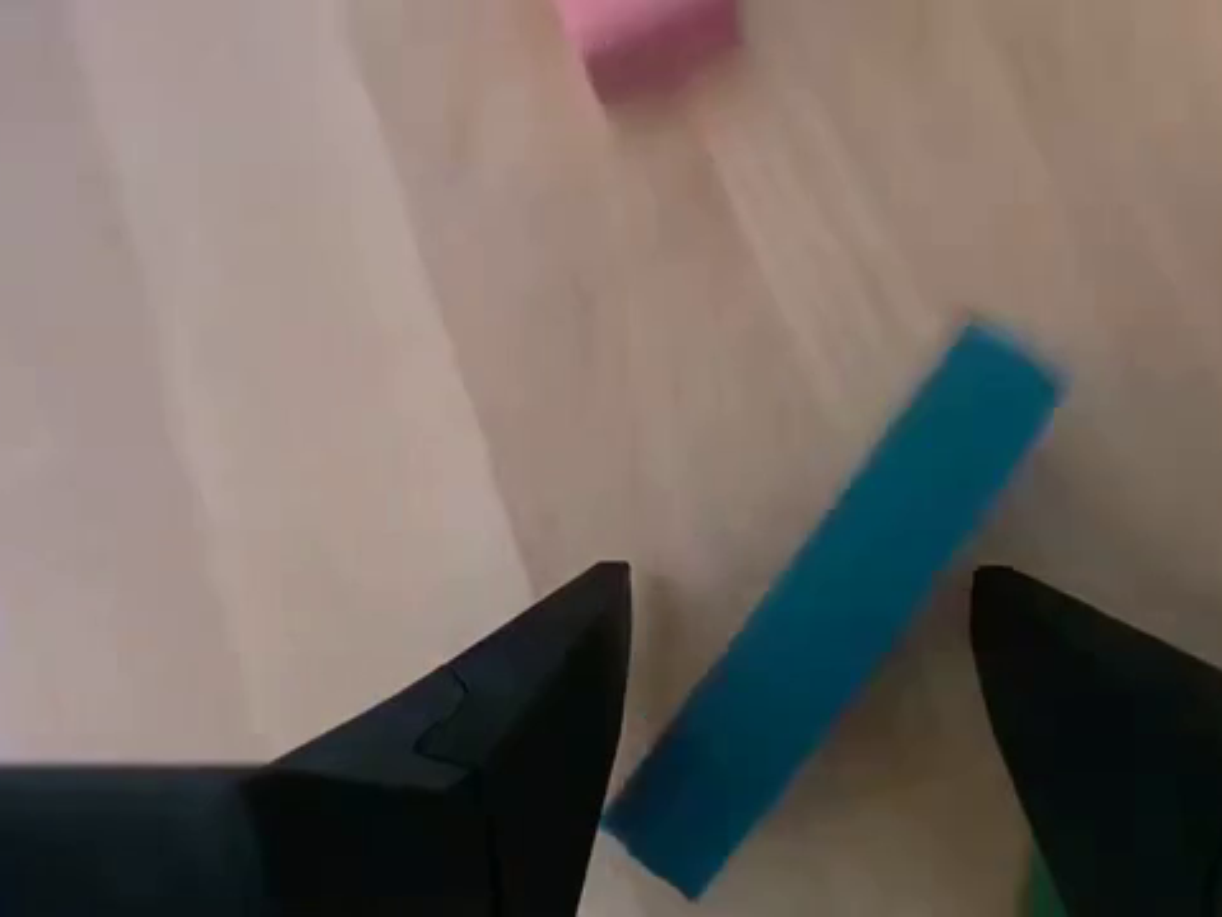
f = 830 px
Grasp planning: width of the teal bar seen at column 843, row 599?

about 0.015 m

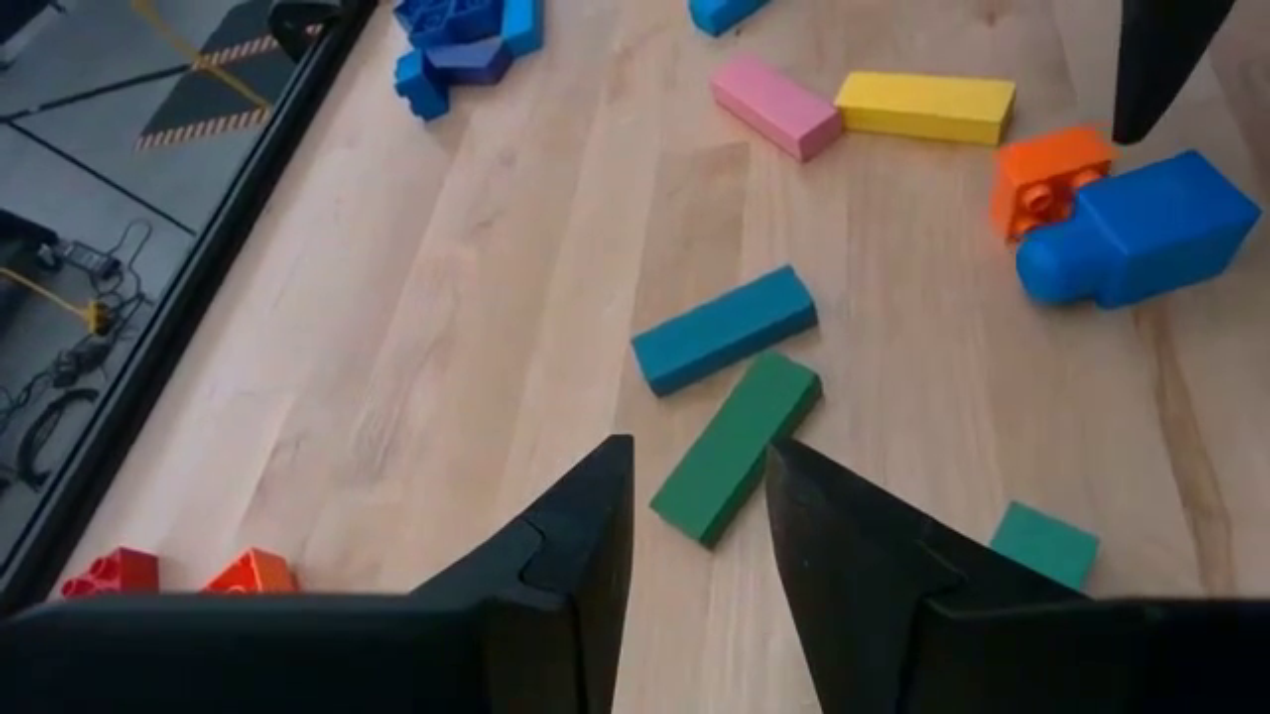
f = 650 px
Grasp planning: width of the pink bar seen at column 778, row 104?

about 0.031 m

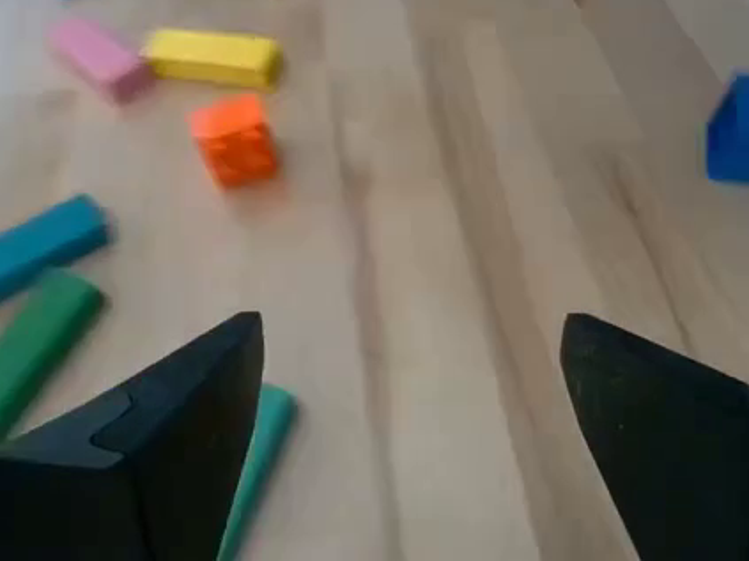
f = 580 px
Grasp planning: width of the yellow brick seen at column 215, row 52?

about 0.028 m

